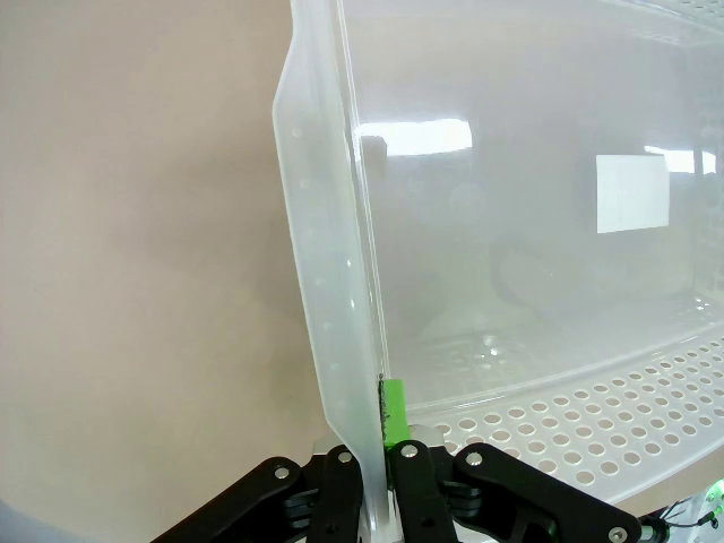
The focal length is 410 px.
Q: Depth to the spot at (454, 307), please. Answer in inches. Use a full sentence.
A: The depth at the spot at (454, 307) is 7.5 inches.
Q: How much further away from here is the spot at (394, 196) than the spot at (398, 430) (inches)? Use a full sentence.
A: The spot at (394, 196) is farther from the camera than the spot at (398, 430) by 2.6 inches.
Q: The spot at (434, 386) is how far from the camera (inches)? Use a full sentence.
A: The spot at (434, 386) is at a depth of 8.0 inches.
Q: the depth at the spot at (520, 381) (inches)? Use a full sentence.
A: From where the picture was taken, the spot at (520, 381) is about 7.9 inches away.
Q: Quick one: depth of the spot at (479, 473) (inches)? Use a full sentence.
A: The z-distance from the camera to the spot at (479, 473) is 3.4 inches.
